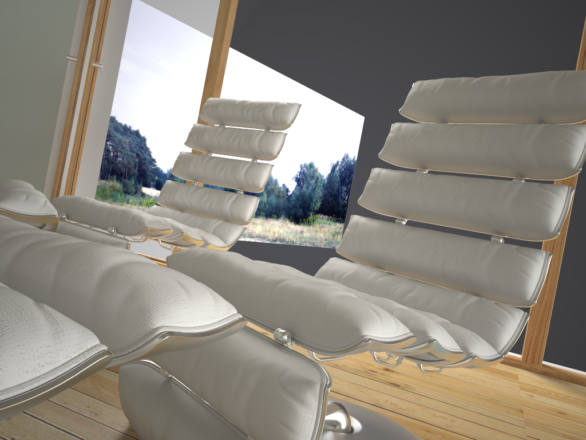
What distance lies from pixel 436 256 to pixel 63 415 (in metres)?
0.89

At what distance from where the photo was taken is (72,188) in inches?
130

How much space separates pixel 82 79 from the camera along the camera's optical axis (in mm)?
2437

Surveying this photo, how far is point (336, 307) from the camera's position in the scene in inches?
29.6

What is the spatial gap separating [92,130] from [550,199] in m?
3.06

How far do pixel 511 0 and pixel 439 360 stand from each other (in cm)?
205

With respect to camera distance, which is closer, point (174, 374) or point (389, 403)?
point (174, 374)

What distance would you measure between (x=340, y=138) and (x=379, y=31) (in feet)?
1.87

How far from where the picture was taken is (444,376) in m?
1.85

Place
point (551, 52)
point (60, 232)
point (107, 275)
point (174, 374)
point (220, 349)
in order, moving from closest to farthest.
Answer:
point (107, 275)
point (220, 349)
point (174, 374)
point (60, 232)
point (551, 52)

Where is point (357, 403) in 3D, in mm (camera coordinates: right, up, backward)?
(183, -558, -1429)

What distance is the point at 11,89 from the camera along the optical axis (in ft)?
11.0

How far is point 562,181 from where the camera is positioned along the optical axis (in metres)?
2.20

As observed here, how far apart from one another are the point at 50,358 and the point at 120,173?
60.9ft

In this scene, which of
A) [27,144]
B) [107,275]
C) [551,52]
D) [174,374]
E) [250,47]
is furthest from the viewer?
[27,144]

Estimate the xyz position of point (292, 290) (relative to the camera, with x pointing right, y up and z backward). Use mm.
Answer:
(-1, -139, -823)

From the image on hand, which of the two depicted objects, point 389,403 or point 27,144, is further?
point 27,144

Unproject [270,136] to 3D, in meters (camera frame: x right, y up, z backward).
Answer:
(-0.10, 0.30, -2.22)

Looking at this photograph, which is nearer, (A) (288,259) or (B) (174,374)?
(B) (174,374)

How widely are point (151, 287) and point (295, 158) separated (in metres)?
2.29

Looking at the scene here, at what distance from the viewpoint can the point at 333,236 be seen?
2.59 meters

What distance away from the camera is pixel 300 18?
275 cm

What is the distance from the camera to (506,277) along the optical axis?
1079 mm
